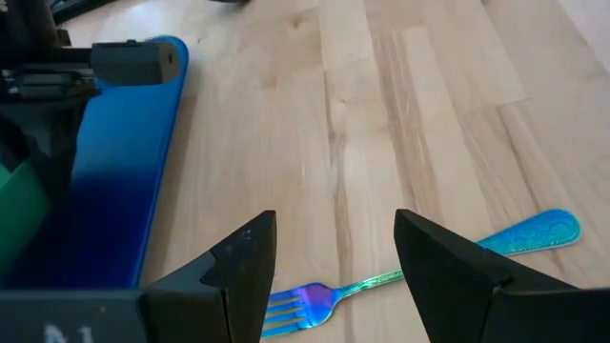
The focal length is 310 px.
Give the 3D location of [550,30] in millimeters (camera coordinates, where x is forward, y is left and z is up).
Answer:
(227, -181, 107)

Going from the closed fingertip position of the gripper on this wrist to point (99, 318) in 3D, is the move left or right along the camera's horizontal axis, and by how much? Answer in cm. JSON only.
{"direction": "left", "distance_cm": 3.5}

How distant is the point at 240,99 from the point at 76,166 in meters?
0.203

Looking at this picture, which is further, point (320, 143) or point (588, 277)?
point (320, 143)

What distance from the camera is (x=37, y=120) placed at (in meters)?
0.176

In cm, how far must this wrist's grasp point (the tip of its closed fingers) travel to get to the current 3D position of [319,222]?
10.8

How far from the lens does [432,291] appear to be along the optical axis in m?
0.080

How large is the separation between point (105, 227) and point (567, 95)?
0.378 m

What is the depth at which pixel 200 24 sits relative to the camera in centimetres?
39.9

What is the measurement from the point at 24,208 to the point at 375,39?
29.9cm

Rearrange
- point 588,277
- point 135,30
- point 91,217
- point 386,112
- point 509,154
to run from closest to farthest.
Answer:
point 588,277
point 509,154
point 386,112
point 91,217
point 135,30

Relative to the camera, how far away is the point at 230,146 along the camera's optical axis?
28.0 centimetres

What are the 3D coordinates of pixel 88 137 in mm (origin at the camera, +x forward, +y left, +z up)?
(358, 256, 44)

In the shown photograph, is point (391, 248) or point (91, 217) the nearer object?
point (391, 248)

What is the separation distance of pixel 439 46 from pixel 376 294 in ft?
0.670

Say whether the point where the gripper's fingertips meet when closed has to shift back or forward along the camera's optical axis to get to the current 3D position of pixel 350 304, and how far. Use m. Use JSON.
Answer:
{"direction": "forward", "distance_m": 0.076}

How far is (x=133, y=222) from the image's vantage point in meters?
0.273

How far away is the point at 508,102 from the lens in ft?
0.695

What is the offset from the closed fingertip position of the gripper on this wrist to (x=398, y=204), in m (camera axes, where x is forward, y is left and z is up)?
(0.095, -0.050, 0.000)

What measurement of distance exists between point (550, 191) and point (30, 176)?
0.320m

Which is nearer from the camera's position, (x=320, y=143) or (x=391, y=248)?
(x=391, y=248)

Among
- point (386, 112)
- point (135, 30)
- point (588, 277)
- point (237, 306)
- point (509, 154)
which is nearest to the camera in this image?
point (237, 306)

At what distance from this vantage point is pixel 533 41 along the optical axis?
0.228 meters

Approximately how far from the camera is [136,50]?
164 mm

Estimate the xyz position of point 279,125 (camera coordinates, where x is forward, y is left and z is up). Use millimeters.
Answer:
(272, 24, 44)

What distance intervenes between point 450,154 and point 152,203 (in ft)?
0.753

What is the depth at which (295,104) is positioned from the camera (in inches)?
10.93
